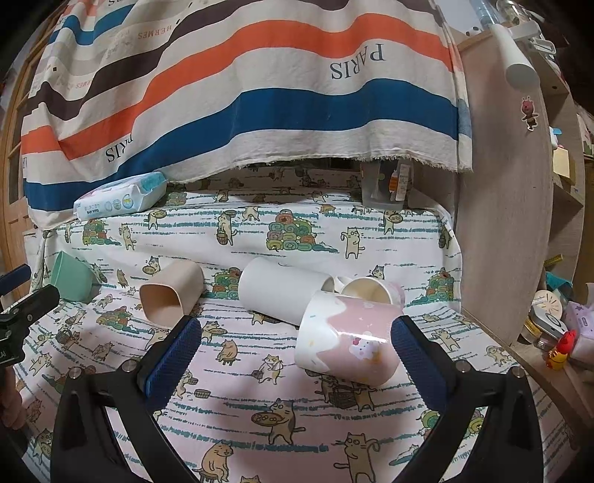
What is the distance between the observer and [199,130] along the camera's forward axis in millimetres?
331

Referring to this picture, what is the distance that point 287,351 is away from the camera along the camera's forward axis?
0.831ft

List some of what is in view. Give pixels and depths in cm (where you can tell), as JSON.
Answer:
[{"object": "beige square cup", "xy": [172, 295]}, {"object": "mint green cup", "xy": [72, 275]}, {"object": "pink-and-white cup", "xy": [347, 342], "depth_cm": 17.7}, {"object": "wooden shelf panel", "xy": [508, 185]}, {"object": "clear container", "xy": [386, 185]}, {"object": "white cup", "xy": [282, 293], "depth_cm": 28.2}]

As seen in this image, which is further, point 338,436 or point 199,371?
point 199,371

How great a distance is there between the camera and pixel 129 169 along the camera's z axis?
38.9cm

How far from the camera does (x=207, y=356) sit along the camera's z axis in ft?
0.766

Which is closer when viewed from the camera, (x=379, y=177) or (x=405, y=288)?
(x=379, y=177)

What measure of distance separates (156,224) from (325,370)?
1.100ft

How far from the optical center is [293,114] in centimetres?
28.5

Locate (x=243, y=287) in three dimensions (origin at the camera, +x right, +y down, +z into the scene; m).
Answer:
(-0.072, 0.050, 0.300)

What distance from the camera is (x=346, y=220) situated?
0.351 meters

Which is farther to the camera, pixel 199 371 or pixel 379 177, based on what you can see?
pixel 379 177

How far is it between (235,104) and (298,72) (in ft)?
0.353

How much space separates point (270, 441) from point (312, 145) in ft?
1.216

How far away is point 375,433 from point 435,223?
357 mm

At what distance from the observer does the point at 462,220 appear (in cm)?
33.5

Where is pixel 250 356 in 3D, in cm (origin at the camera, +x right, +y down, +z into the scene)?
(-5.4, 12.3, 24.2)

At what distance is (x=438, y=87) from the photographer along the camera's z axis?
23.3 cm
